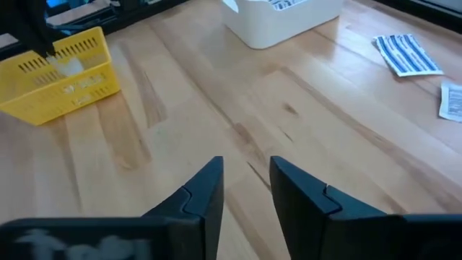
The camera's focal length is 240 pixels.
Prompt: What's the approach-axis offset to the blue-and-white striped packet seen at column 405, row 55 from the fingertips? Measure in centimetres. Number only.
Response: 23.8

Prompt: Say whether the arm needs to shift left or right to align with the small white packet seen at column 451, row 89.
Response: right

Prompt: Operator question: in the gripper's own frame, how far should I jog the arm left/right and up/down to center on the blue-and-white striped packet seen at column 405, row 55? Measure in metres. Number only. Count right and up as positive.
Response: [0.228, 0.038]

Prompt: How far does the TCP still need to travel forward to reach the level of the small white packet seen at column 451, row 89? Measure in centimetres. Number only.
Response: 17.7

